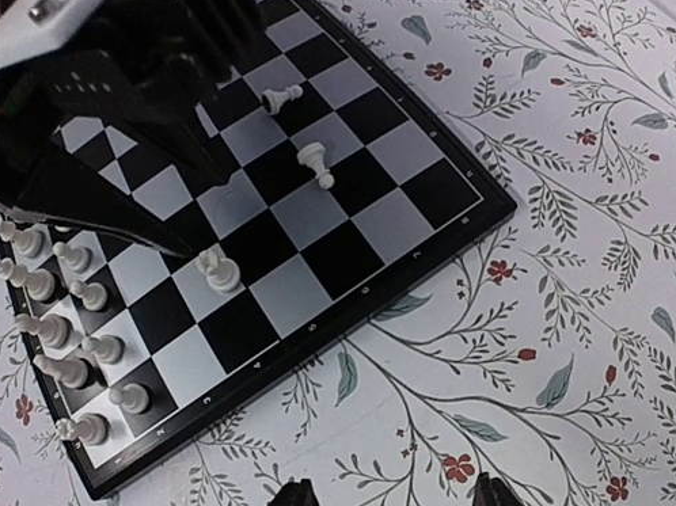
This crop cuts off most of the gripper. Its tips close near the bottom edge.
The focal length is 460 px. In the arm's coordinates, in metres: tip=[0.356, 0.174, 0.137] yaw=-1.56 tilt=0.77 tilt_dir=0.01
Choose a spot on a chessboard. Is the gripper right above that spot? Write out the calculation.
Chessboard: at (325, 257)
Going straight down, the gripper lands at: (391, 454)
Offset right in the image ≈ -0.032 m
Offset up in the image ≈ 0.098 m
Image right, in the arm's axes = (cos(yaw), sin(yaw)) = (cos(-1.56), sin(-1.56)) = (0.011, -1.000)
Image up, in the arm's axes = (-sin(yaw), cos(yaw)) = (1.000, 0.011)
Move = offset right × image right + offset up × image up = -0.032 × (0.011, -1.000) + 0.098 × (1.000, 0.011) = (0.098, 0.033) m
Goal = tip + move = (0.356, 0.174) + (0.098, 0.033) = (0.454, 0.207) m
Length of the move = √(0.098² + 0.033²) = 0.103 m
Lined up (within 0.02 m)? 0.103 ≥ 0.02, so no
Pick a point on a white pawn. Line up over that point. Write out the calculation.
White pawn: at (310, 158)
Going straight down, the gripper lands at: (391, 454)
Offset right in the image ≈ -0.040 m
Offset up in the image ≈ 0.148 m
Image right, in the arm's axes = (cos(yaw), sin(yaw)) = (cos(-1.56), sin(-1.56)) = (0.011, -1.000)
Image up, in the arm's axes = (-sin(yaw), cos(yaw)) = (1.000, 0.011)
Move = offset right × image right + offset up × image up = -0.040 × (0.011, -1.000) + 0.148 × (1.000, 0.011) = (0.148, 0.042) m
Goal = tip + move = (0.356, 0.174) + (0.148, 0.042) = (0.504, 0.216) m
Length of the move = √(0.148² + 0.042²) = 0.154 m
Lined up before moving (within 0.02 m)? 0.154 ≥ 0.02, so no
